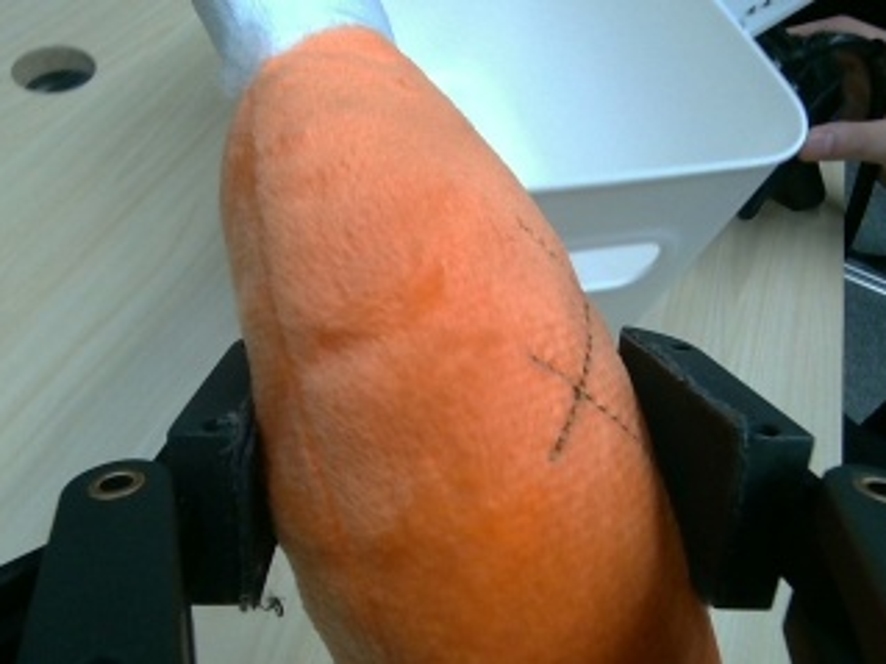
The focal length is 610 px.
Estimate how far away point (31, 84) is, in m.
0.392
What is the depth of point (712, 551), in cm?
7.4
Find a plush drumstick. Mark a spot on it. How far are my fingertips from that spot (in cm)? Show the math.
Where the fingertips would meet: pixel (457, 373), depth: about 11.4 cm
Plush drumstick: pixel (429, 362), depth: about 6.9 cm
Forward = object depth - fingertip depth = 6.9 - 11.4 = -4.5 cm
Right of the fingertips: about -0.7 cm
Down from the fingertips: about -0.4 cm
Straight-line distance = sqrt(forward^2 + right^2 + down^2) = sqrt((-4.5)^2 + (-0.7)^2 + (-0.4)^2) = 4.6 cm
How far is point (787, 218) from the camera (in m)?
0.407
